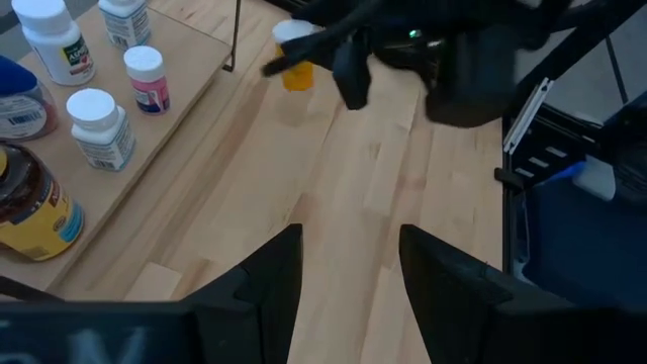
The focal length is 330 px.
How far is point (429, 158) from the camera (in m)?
0.585
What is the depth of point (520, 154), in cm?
78.5
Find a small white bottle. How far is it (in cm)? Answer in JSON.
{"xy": [51, 28], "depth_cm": 33.9}
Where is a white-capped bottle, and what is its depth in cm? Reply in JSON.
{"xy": [122, 19], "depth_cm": 40.6}
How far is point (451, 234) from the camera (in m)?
0.520
